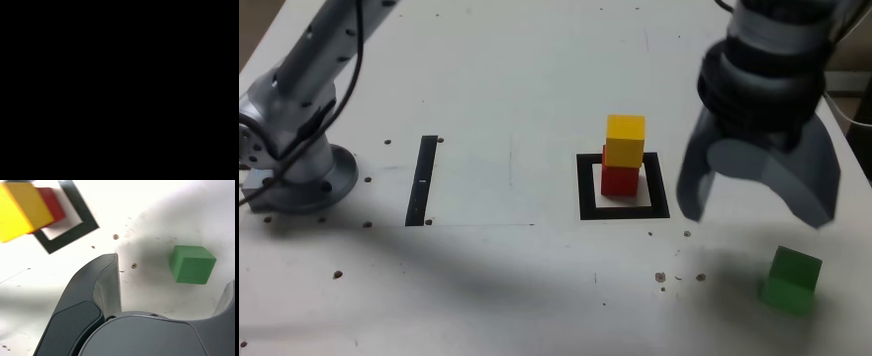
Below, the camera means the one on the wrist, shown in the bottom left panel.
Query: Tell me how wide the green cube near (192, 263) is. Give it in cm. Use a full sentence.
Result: The green cube near (192, 263) measures 5.9 cm across.
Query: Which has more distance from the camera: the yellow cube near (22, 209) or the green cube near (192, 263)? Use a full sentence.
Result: Of the green cube near (192, 263) and the yellow cube near (22, 209), the camera is farther from the green cube.
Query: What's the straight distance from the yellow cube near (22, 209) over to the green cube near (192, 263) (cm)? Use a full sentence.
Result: As the crow flies, the yellow cube near (22, 209) to the green cube near (192, 263) is 19.0 cm.
